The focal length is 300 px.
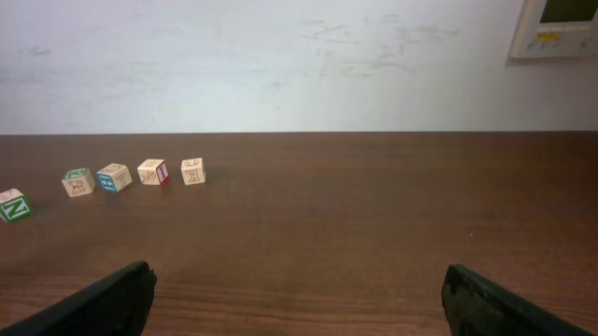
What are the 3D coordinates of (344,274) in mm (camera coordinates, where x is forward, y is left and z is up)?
(306, -48, -109)

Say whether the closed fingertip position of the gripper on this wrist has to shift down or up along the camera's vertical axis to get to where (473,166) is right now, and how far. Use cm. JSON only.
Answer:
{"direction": "up", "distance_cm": 3.6}

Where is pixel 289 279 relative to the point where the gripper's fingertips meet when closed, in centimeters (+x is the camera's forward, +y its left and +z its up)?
(20.9, 0.7, -7.8)

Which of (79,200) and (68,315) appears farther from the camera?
(79,200)

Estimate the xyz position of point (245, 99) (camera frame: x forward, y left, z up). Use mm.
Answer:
(603, 102, 135)

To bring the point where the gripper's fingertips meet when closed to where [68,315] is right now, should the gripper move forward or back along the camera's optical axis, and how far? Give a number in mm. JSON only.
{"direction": "back", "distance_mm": 33}

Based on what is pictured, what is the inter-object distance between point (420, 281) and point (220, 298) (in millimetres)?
195

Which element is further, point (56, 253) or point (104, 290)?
point (56, 253)

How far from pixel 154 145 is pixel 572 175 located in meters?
0.71

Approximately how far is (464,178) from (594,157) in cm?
24.5

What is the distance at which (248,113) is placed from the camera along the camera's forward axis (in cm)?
61.8

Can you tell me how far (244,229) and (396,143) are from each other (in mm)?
339

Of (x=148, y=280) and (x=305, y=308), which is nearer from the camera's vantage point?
(x=148, y=280)

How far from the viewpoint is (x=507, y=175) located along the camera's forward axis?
45.8 cm

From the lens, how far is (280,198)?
427 mm

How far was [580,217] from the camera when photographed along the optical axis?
0.37 meters

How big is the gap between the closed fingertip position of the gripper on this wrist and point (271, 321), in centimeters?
19.8

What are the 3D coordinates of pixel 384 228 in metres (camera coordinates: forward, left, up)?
(0.364, -0.106, -0.074)

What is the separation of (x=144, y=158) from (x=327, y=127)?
35.4 cm

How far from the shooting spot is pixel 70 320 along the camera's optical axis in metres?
0.06

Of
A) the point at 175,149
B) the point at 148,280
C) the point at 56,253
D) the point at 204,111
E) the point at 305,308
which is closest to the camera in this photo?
the point at 148,280

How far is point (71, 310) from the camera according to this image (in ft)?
0.21

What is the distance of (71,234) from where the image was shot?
373 mm

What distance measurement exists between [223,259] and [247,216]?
0.07 m

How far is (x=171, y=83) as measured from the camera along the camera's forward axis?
1.955ft

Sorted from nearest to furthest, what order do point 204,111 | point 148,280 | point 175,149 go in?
point 148,280, point 175,149, point 204,111

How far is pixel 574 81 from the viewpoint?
0.54 metres
